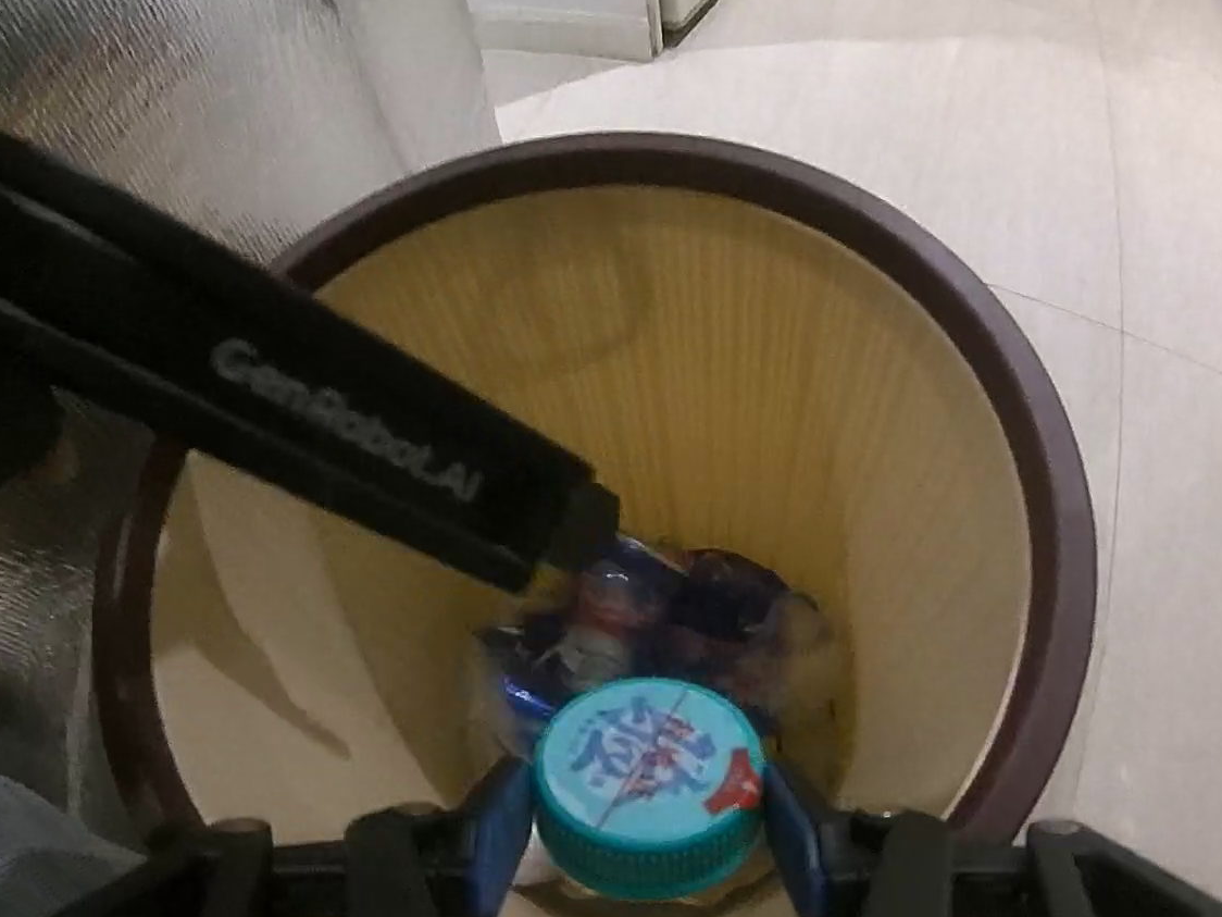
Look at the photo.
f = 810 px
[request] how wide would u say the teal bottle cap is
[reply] Approximately 3.7 cm.
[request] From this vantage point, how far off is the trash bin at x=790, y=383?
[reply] Approximately 28.0 cm.
